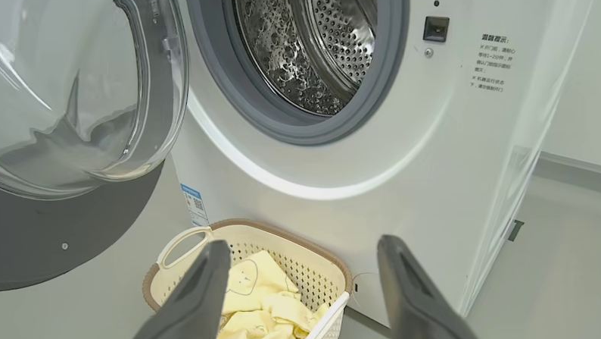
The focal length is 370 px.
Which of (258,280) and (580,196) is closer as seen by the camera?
(258,280)

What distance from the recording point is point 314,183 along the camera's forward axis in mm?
555

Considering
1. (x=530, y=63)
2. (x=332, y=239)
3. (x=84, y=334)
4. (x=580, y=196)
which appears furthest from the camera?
(x=580, y=196)

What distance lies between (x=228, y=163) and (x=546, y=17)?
1.551ft

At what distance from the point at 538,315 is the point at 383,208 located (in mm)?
387

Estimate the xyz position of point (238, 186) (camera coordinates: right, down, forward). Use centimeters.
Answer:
(-10.5, 3.0, 64.9)

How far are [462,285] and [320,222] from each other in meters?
0.212

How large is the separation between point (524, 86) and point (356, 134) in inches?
7.77

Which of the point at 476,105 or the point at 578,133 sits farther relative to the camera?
the point at 578,133

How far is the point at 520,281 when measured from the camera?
0.680 meters

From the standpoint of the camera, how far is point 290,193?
574 millimetres

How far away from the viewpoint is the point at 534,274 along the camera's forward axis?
2.271 feet

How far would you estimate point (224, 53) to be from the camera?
1.862ft

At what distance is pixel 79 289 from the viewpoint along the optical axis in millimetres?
720

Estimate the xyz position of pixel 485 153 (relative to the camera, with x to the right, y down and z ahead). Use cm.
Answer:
(17.9, -1.5, 36.3)

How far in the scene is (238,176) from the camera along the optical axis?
0.634 m

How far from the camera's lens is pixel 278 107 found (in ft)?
1.849

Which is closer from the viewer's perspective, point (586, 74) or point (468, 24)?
point (468, 24)

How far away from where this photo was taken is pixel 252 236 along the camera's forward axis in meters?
0.648

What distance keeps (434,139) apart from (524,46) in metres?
0.116

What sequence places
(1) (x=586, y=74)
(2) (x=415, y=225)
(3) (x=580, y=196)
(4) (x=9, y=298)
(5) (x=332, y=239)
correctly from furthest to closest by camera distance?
(3) (x=580, y=196), (1) (x=586, y=74), (4) (x=9, y=298), (5) (x=332, y=239), (2) (x=415, y=225)

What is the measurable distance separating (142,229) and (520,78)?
0.809 metres

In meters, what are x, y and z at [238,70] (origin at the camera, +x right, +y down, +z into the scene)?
(-0.093, -0.145, 0.576)
